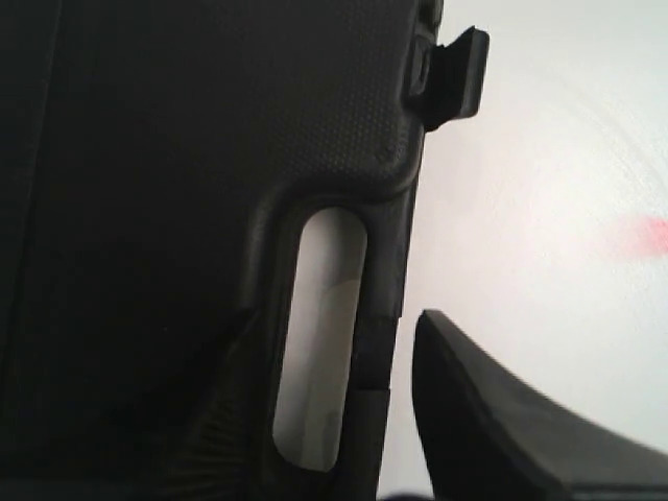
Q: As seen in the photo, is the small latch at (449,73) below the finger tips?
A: No.
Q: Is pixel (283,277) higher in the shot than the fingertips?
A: Yes.
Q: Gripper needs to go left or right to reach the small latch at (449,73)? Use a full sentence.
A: Relative to my fingers, the small latch at (449,73) is on my right.
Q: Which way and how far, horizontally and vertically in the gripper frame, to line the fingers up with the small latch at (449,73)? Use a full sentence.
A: Aligning the claw with the small latch at (449,73) in the gripper's frame takes 3.4 centimeters to the right and 6.3 centimeters up.
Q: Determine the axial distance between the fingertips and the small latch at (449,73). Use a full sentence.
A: The along-axis distance from the fingertips to the small latch at (449,73) works out to 6.0 centimeters.
